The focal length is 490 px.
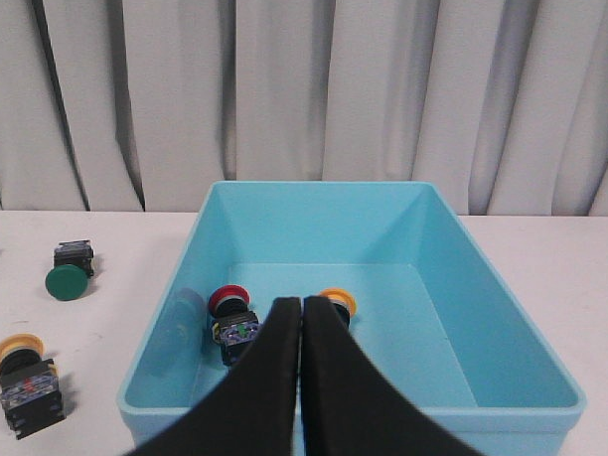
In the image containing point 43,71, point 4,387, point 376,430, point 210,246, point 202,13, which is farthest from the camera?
point 43,71

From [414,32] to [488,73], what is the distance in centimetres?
9.9

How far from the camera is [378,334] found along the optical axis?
0.457 metres

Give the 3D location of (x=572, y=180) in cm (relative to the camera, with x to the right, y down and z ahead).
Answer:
(36.7, -6.5, 67.6)

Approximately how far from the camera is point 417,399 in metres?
0.387

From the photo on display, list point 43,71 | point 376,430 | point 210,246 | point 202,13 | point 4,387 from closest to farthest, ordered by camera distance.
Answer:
point 376,430
point 4,387
point 210,246
point 202,13
point 43,71

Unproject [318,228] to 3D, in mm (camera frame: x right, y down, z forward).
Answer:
(16, 0, 543)

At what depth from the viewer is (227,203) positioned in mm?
529

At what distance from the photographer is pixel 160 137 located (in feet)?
2.056

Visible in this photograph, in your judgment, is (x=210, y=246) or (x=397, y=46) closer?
(x=210, y=246)

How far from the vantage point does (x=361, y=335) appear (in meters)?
0.456

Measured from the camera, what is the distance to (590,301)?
1.738 ft

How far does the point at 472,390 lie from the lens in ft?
1.283

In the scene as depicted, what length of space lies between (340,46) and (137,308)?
36.8 cm

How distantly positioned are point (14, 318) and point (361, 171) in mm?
430

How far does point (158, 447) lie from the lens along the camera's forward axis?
58 mm

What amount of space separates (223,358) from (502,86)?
0.466 metres

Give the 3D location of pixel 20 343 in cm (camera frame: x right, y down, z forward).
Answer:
(-22.4, 9.1, 39.1)

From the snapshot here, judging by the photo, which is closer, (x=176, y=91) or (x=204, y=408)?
(x=204, y=408)

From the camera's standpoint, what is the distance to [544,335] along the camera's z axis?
477 mm

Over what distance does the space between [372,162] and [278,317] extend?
0.566 meters

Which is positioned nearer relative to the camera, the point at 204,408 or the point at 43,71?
the point at 204,408

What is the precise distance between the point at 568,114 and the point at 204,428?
2.156ft
